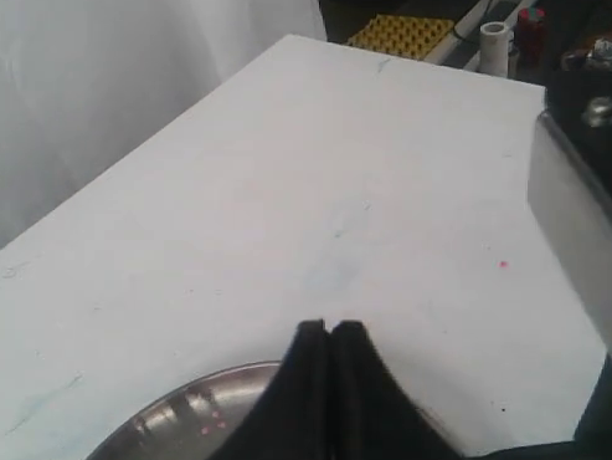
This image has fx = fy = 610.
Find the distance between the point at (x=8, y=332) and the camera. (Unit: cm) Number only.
48.4
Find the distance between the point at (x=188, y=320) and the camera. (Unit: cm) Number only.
46.4
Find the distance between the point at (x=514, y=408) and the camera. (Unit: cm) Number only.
37.3
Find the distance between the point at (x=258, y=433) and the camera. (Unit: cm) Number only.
7.9
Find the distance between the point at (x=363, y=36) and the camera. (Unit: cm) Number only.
213.4
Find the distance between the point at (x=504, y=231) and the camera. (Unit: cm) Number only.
47.6
